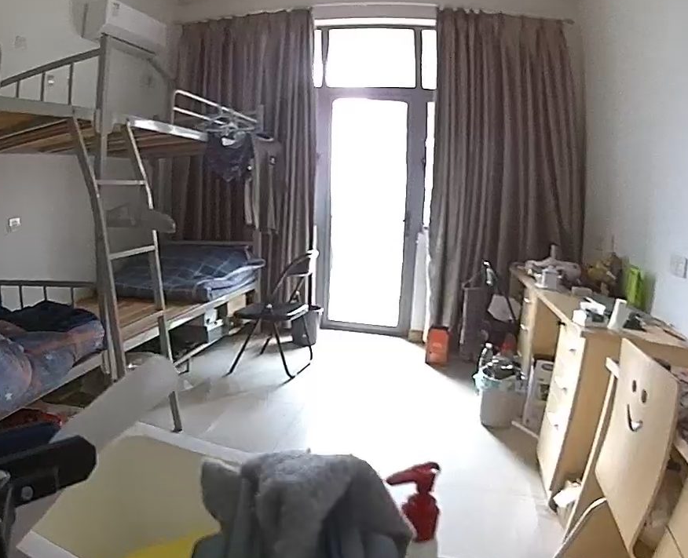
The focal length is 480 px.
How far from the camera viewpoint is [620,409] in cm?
105.8

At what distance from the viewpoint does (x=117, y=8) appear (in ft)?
8.981

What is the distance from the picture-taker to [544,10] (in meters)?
3.164

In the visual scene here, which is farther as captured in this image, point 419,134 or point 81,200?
point 419,134

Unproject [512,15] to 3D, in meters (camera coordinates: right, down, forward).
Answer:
(1.342, -2.125, 3.224)

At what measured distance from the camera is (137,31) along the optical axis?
303.1cm

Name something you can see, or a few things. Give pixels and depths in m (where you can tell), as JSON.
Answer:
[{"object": "bunk bed", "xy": [18, 309]}, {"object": "box", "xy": [136, 513], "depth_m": 0.349}, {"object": "grey cloth", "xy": [293, 545], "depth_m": 0.090}]

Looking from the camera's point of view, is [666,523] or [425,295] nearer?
[666,523]

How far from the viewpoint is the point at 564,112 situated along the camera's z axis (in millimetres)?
3247

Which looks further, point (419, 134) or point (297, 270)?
point (419, 134)

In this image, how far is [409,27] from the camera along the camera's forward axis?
139.34 inches

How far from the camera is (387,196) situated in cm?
377.8

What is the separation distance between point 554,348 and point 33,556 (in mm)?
2503

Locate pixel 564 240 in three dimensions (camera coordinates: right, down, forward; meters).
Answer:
(1.645, -0.345, 3.351)

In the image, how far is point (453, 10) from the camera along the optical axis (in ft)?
10.817

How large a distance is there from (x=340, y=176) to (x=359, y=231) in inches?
18.64

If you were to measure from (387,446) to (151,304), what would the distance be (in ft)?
4.945

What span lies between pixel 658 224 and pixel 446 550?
180.5cm
